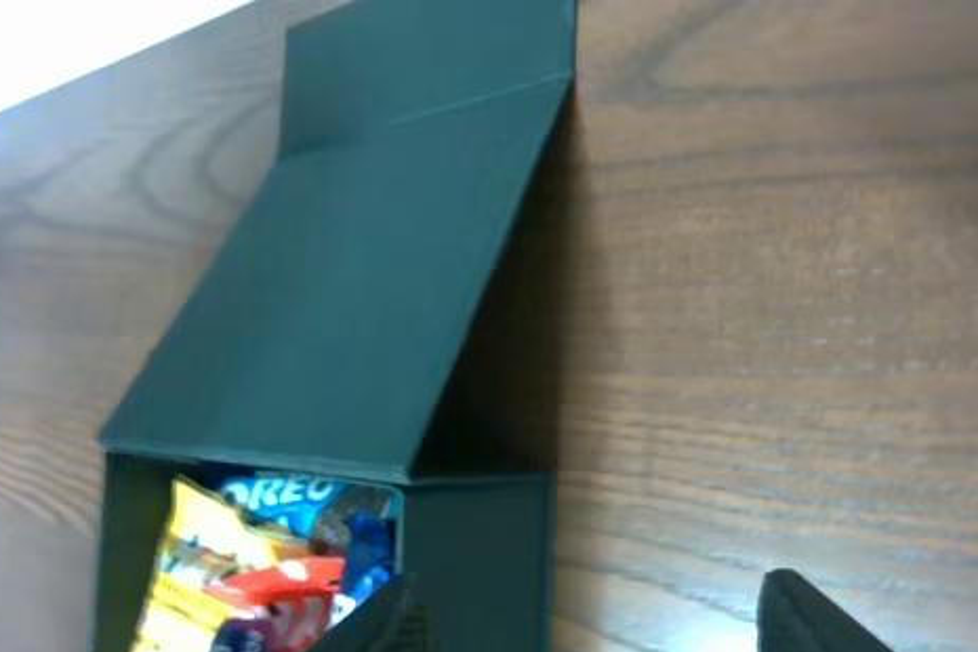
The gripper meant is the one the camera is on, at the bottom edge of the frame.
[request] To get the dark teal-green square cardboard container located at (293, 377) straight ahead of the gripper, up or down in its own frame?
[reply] down
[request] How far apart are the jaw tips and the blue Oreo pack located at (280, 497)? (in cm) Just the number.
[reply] 23.4
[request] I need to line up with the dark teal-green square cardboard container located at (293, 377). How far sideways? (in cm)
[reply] 11.2 to the left
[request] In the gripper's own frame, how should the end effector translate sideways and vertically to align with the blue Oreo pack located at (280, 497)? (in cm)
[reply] 13.0 to the left, 9.6 down
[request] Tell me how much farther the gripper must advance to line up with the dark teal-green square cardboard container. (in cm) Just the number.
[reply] 16.2
